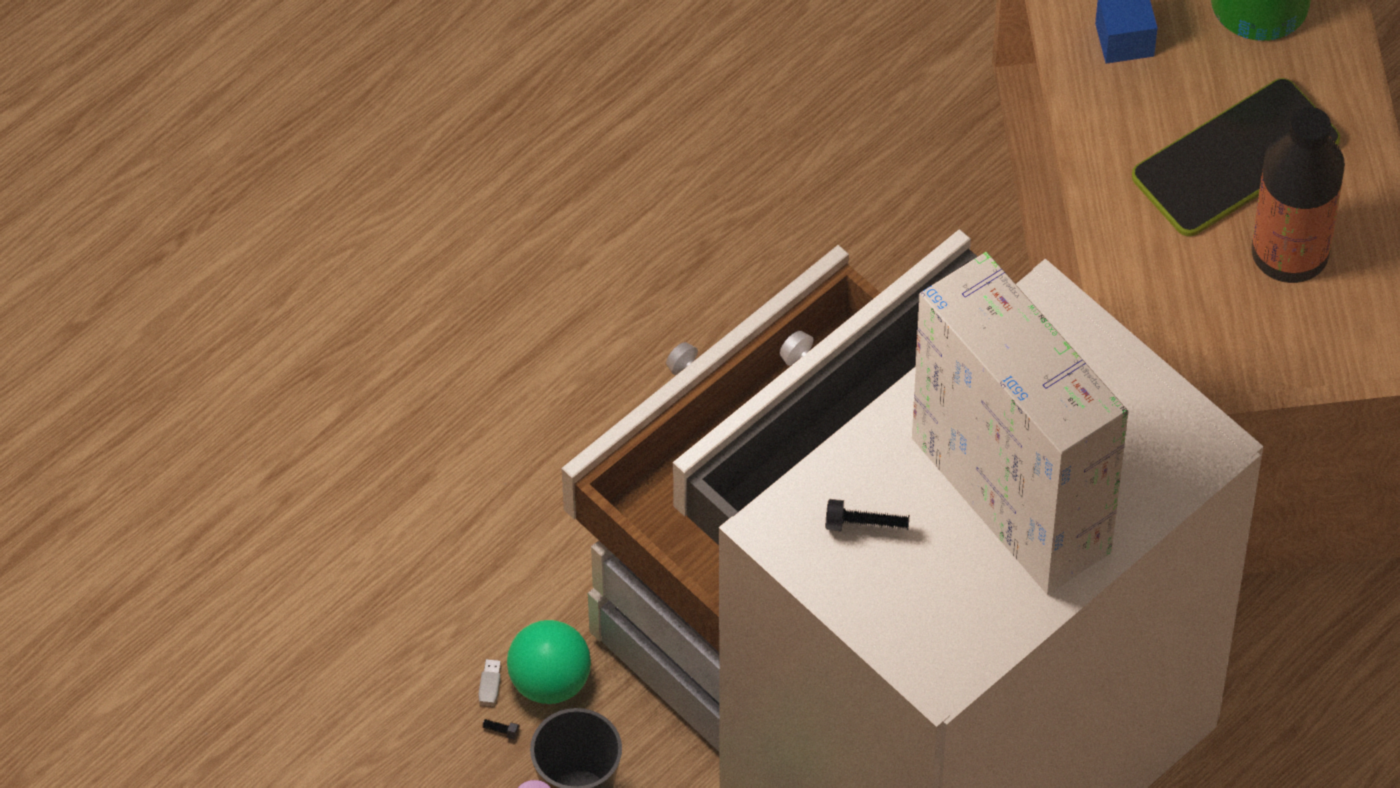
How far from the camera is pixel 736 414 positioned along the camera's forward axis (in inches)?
160.90

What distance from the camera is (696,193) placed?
15.345ft

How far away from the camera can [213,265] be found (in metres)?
4.642

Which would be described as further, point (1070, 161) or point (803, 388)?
point (1070, 161)

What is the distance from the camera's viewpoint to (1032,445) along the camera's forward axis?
151.85 inches

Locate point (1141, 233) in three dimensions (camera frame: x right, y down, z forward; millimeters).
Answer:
(345, -126, 4348)

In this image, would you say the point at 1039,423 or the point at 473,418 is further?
the point at 473,418

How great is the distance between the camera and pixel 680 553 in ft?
14.073

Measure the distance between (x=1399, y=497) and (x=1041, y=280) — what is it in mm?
444

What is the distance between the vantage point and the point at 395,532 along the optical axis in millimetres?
4509

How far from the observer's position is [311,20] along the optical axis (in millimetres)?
4770

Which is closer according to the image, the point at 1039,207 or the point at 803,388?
the point at 803,388

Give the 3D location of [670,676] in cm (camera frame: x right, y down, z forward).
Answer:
(-2.3, 22.2, 436.7)

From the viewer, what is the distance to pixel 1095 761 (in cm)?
424.4

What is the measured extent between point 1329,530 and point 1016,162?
0.450 meters

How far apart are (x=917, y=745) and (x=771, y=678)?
18.2cm

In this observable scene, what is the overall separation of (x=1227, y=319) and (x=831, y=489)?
433mm
